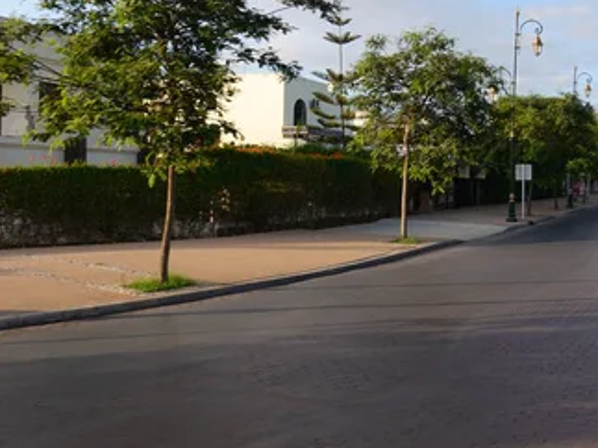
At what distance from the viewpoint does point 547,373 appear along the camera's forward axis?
7494 mm

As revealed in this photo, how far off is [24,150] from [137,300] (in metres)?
19.0

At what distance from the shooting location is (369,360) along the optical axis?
823cm

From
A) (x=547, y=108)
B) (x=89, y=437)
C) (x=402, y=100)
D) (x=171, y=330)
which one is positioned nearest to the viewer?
(x=89, y=437)

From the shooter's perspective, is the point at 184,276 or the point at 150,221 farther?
the point at 150,221

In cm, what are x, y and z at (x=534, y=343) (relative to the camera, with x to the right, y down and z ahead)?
(260, 133, 889)

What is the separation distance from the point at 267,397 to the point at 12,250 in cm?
1399

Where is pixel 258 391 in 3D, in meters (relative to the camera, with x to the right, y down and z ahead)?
(-0.33, 1.40, 7.07)

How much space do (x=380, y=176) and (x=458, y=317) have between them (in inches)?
961

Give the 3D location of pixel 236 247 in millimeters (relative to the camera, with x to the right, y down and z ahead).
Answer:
(-1562, 570, 21119)

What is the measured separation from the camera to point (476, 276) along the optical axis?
15.5m

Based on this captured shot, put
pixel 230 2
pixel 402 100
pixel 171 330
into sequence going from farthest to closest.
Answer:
pixel 402 100 → pixel 230 2 → pixel 171 330

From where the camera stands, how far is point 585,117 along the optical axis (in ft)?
147

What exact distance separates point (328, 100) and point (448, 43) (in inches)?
1344

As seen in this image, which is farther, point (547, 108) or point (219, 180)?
point (547, 108)

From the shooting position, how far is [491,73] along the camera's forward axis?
23291 mm

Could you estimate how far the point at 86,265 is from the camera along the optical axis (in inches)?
643

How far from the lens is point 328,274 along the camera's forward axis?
16460 millimetres

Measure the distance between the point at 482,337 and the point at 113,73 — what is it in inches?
259

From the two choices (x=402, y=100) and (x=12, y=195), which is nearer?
(x=12, y=195)

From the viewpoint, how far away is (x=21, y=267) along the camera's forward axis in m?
16.0

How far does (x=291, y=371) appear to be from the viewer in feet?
25.7

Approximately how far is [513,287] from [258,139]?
4284 centimetres
